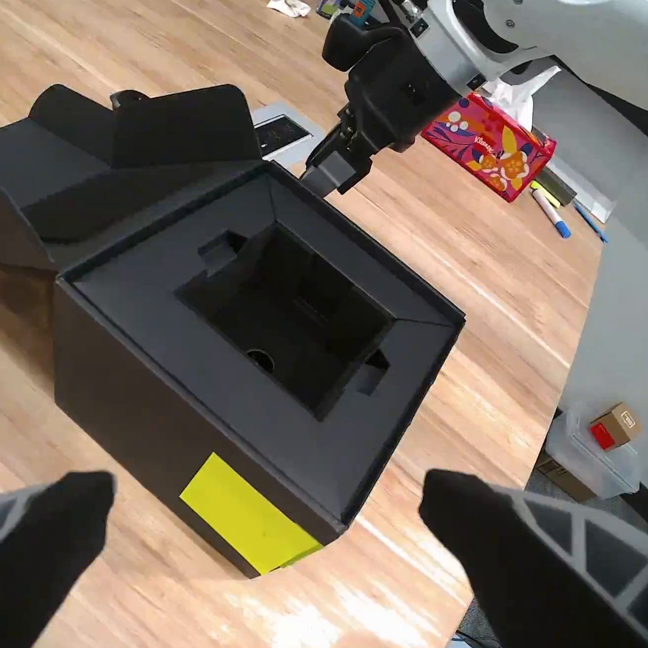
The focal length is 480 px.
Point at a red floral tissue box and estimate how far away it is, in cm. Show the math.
Position in the image: (472, 133)
Endpoints: (468, 170), (508, 116)
Size in pixels = sqrt((508 - 468)^2 + (170 - 116)^2) = 67 px
Physical size: about 12.1 cm
Depth = focal length * physical size / size in pixels = 480 * 12.1 / 67 = 86.7 cm
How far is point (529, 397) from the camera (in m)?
0.603
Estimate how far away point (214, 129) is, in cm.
42.1
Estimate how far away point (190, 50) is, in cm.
79.3
